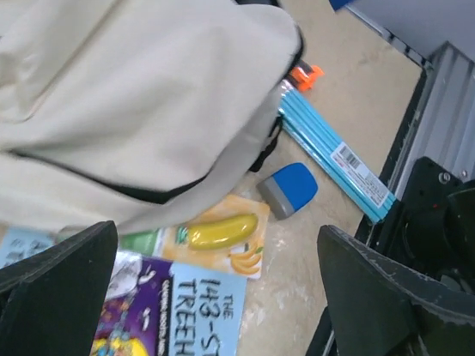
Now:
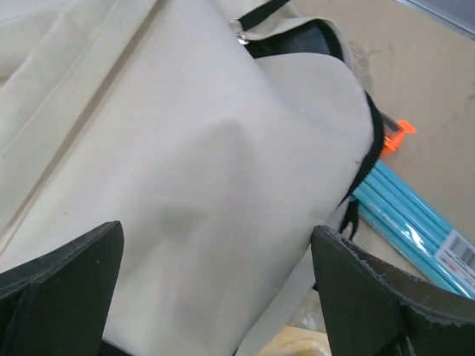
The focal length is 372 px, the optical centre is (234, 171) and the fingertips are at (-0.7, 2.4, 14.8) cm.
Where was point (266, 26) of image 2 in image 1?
out of view
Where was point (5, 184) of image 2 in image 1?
[46, 59]
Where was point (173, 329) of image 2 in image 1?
[167, 164]
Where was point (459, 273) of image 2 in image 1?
[345, 168]
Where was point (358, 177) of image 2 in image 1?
[290, 64]
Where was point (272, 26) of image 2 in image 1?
out of view
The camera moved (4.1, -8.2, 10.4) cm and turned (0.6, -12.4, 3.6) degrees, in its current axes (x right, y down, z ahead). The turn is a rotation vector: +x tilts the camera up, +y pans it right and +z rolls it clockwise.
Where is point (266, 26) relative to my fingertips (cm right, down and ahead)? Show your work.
In image 1: out of view, so can't triangulate
Estimated depth: about 27.4 cm
Right of the camera = (x - centre x) * depth / focal length = (266 - 234) * 27.4 / 372 = 2.4 cm
Down from the camera = (y - centre y) * depth / focal length = (26 - 171) * 27.4 / 372 = -10.7 cm
Offset = (right, down, depth) - fingertips = (2.4, -10.7, 27.4) - (-0.7, 2.4, 14.8) = (3.1, -13.1, 12.6) cm
Between the fingers? no
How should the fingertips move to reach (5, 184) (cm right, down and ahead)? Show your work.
In image 1: (46, 59)
Lens distortion: small
Without the rotation = (46, 59) rotated by (-0.6, 12.4, -3.6) degrees = (133, 81)
Parallax in x = 133 - 5 = 128 px
Pixels from centre = 133 - 234 = -101 px
Depth = (focal length * move right - pixels from centre * move ahead) / parallax = (372 * 4.1 - (-101) * 10.4) / 128 = (1525.2 - (-1050.4)) / 128 = 2575.6 / 128 = 20.1 cm
Right of the camera: about -12.5 cm
Down from the camera: about 0.7 cm
Offset = (right, down, depth) - fingertips = (-12.5, 0.7, 20.1) - (-0.7, 2.4, 14.8) = (-11.8, -1.7, 5.3) cm
Between the fingers? no
